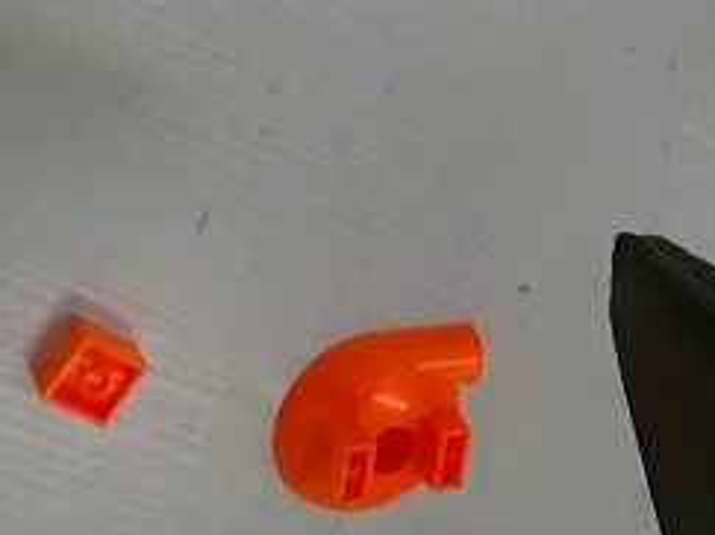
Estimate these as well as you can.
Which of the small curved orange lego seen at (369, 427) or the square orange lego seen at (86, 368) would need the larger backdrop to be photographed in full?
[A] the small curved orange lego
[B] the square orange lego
A
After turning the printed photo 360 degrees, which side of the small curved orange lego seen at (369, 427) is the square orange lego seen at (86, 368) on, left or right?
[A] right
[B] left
B
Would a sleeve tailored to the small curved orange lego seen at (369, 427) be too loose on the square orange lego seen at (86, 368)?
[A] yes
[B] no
A
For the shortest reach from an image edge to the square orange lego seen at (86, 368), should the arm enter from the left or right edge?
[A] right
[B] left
B
